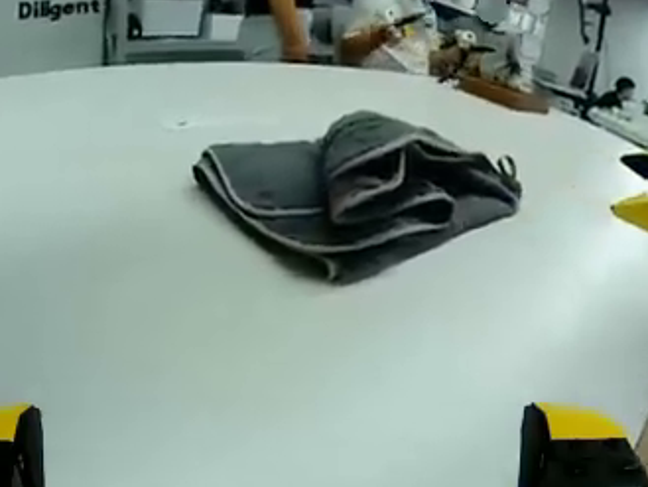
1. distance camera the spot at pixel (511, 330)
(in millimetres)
269 millimetres.
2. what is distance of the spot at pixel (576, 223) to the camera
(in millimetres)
Looks like 470 millimetres.
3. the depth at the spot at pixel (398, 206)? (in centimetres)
Approximately 32.3 centimetres.
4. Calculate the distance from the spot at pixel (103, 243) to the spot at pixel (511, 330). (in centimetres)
Somewhere around 29.8 centimetres.
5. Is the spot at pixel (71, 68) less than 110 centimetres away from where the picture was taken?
No
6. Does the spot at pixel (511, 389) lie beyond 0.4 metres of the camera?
No
